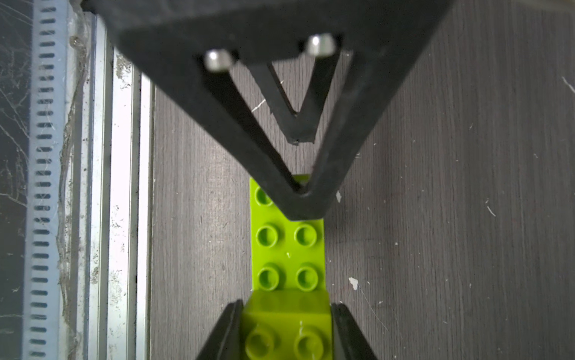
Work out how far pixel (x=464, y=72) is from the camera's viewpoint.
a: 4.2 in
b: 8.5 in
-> b
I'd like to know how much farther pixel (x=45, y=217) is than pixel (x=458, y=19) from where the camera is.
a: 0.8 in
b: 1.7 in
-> b
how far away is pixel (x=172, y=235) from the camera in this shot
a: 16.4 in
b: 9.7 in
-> b
